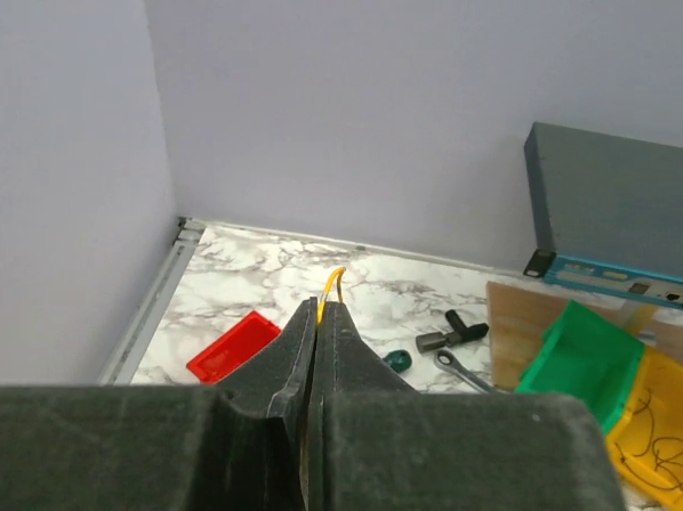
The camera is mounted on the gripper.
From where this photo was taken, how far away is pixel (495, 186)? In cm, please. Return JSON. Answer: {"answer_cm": 75.6}
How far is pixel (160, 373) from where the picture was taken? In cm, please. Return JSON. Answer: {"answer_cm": 61.8}
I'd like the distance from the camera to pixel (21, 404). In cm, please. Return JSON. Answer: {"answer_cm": 3.3}
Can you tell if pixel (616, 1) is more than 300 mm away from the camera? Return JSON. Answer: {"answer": true}
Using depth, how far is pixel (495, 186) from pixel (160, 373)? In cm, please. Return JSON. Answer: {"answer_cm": 60.0}
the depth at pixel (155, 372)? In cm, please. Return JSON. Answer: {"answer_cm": 61.9}
